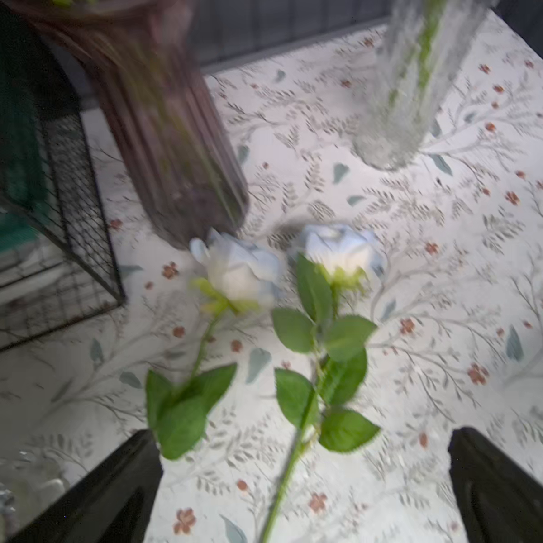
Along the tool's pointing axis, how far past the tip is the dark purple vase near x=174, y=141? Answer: Counting only the direction the gripper points, the dark purple vase near x=174, y=141 is ahead of the jaw tips by 6.4 inches.
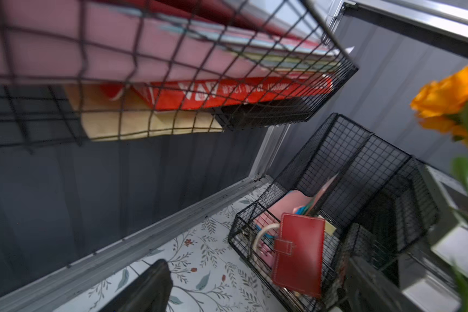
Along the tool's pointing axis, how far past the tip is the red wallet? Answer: Counting only the direction the gripper points, the red wallet is ahead of the jaw tips by 5.2 inches.
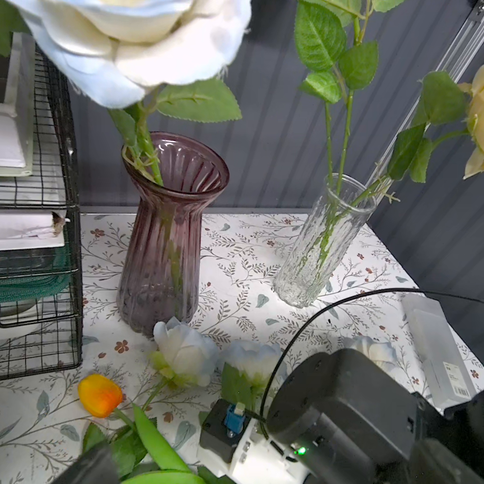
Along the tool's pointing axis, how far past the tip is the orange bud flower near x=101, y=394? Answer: Counting only the direction the gripper points, the orange bud flower near x=101, y=394 is ahead of the jaw tips by 6.7 inches.
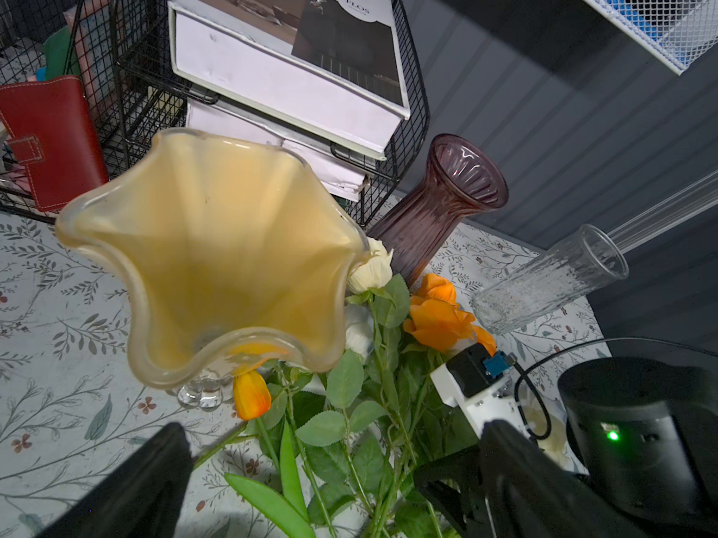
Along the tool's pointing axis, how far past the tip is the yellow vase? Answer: Counting only the direction the gripper points, the yellow vase is ahead of the jaw tips by 5.8 inches.
